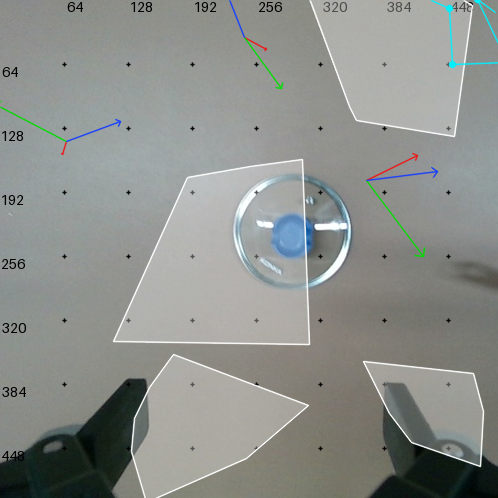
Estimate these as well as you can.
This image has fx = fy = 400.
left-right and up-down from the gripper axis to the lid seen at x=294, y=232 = 13 mm right, 56 mm up
